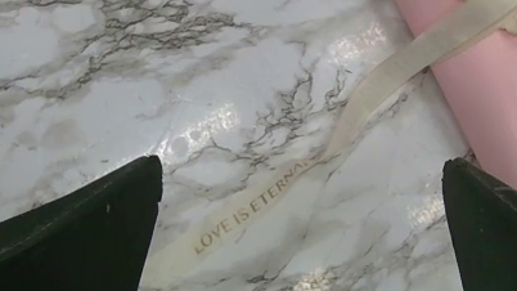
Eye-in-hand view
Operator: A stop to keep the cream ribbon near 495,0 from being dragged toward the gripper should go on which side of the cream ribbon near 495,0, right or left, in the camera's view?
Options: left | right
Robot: left
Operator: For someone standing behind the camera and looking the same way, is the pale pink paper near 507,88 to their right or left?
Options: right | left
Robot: right
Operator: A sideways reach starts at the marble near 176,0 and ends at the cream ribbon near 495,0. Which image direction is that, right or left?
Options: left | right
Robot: right
